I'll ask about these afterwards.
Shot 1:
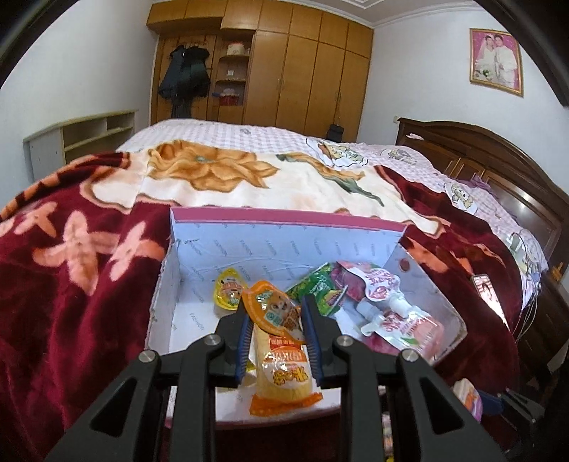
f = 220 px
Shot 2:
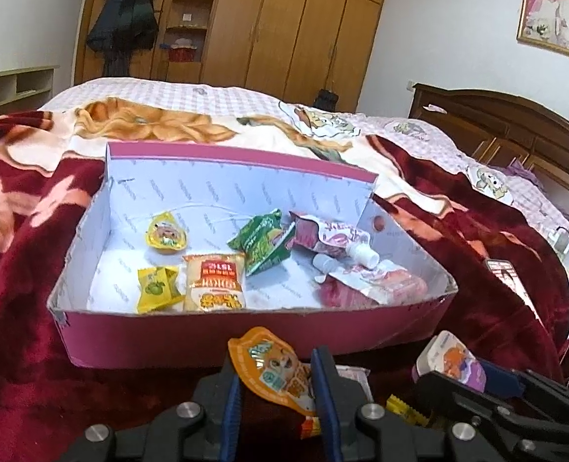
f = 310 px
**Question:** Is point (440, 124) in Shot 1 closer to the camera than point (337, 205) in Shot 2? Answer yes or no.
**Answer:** no

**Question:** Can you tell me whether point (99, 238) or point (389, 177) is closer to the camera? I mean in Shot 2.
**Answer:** point (99, 238)

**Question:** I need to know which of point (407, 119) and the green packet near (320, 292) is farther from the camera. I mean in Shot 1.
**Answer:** point (407, 119)

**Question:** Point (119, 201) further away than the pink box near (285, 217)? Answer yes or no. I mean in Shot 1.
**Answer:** yes

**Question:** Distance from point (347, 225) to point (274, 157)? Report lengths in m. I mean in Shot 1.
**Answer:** 0.514 m

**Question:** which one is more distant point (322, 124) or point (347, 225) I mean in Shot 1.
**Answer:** point (322, 124)

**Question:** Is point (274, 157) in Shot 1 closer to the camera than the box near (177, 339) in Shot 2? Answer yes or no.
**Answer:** no

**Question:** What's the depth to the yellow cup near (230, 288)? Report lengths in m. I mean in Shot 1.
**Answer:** 0.206 m

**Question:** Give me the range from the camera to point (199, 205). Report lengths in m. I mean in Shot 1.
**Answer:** 0.359 m

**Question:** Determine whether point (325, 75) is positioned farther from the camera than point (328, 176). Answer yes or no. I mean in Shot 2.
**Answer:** yes

